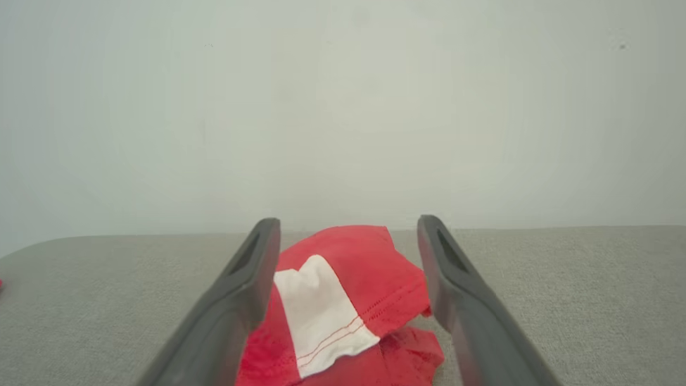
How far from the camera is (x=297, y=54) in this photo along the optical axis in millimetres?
564

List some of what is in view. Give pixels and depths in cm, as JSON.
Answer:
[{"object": "garment", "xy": [367, 270], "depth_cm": 20.5}]

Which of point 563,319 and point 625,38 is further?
point 625,38

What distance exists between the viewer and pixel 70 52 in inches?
25.93

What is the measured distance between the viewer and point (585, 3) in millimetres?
452

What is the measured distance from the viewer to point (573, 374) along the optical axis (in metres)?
0.210

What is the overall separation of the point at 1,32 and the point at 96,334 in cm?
71.5

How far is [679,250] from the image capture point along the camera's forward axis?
33.0 cm

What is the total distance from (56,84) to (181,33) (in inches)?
11.90

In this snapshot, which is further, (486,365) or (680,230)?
(680,230)

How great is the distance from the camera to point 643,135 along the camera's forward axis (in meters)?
0.478

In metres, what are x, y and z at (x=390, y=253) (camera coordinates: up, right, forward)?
(-0.040, 0.032, 0.222)

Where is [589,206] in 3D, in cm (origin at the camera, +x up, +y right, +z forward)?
(-2.0, 40.1, 52.6)

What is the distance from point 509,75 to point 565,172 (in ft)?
0.581

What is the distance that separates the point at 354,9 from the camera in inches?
20.64

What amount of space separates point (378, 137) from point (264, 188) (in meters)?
0.236

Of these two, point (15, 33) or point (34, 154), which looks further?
point (34, 154)

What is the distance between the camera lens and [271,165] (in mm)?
635
